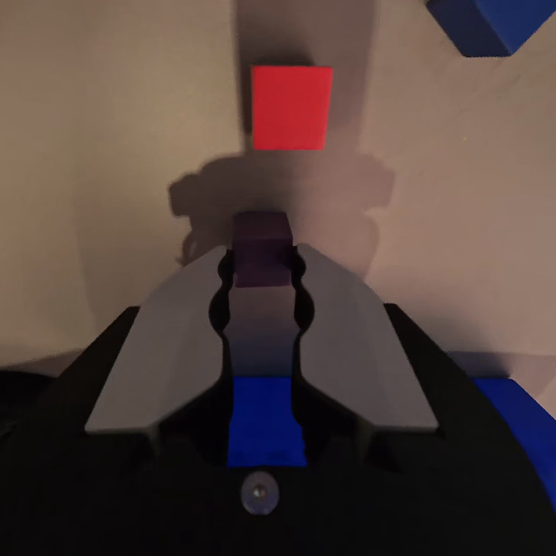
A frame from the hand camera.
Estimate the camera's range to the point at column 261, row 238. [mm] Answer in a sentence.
The estimated depth of the point at column 261, row 238 from the camera is 128 millimeters.
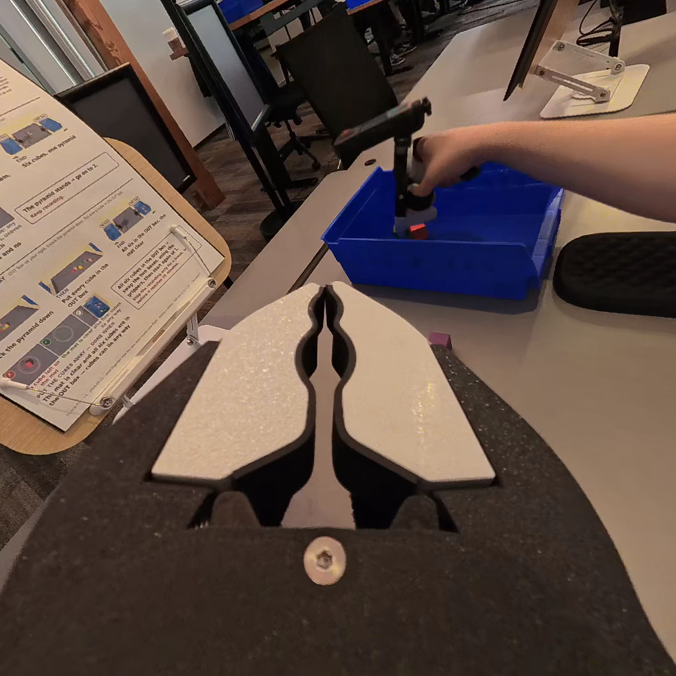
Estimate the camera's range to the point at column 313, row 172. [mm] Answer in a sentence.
The estimated depth of the point at column 313, row 172 from the camera is 2802 millimeters.
